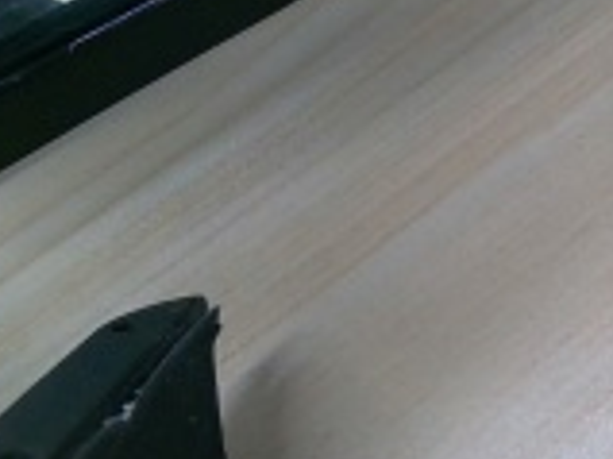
depth reading for the point at (267, 86)	14 centimetres
the point at (183, 241) depth	12 centimetres
the point at (479, 79) observed depth	13 centimetres
depth to the point at (152, 295)	12 centimetres
camera range to the point at (109, 86)	14 centimetres
camera-to-point at (468, 171) distance	12 centimetres
range to the point at (422, 233)	12 centimetres
